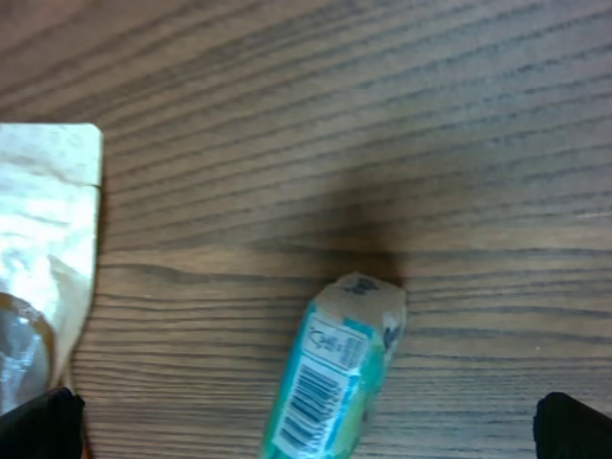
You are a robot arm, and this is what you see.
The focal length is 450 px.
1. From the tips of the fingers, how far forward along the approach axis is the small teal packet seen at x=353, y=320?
Roughly 1.4 in ahead of the tips.
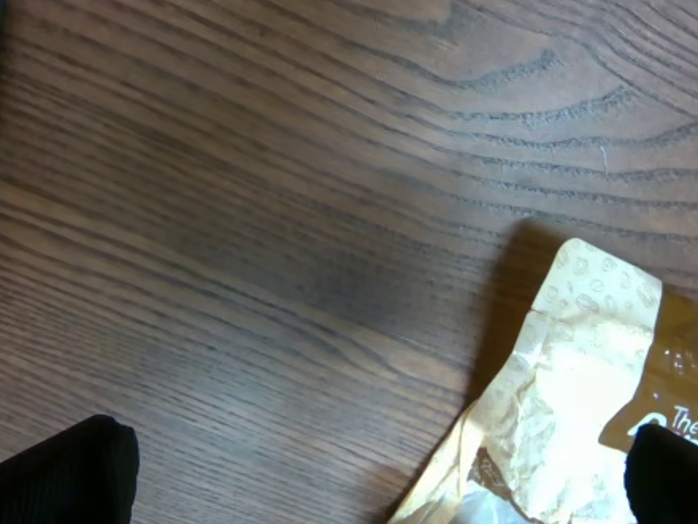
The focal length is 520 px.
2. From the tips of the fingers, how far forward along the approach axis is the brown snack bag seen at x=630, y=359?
Roughly 2.8 in ahead of the tips.
